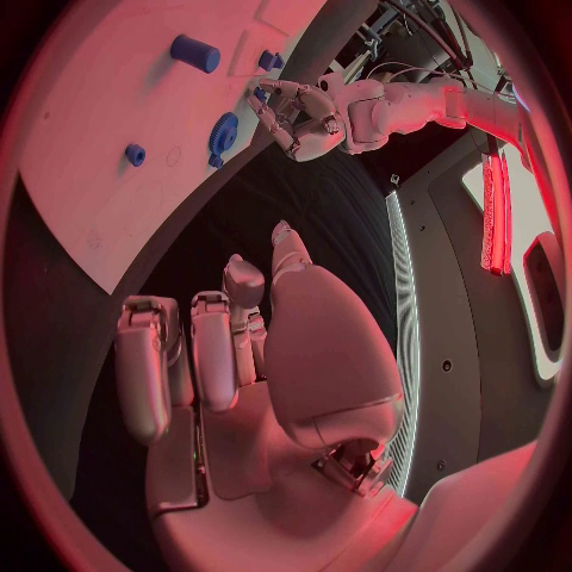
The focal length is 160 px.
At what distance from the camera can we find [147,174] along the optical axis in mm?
124

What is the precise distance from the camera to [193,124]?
0.472 ft

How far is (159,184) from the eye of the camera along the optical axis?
15.2 centimetres

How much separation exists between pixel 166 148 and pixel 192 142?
0.152 ft

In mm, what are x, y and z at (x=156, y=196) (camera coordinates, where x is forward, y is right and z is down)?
(158, -160, -92)

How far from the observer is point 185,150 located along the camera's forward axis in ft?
0.530

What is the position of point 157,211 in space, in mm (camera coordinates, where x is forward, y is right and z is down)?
(176, -171, -82)

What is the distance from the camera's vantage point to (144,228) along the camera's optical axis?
0.540 feet

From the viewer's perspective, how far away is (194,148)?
17.6 centimetres

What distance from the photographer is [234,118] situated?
0.191 meters

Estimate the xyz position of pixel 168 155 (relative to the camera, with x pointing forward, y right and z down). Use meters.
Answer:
(0.139, -0.133, -0.123)

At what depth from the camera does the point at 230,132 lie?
0.200m

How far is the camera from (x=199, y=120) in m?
0.148
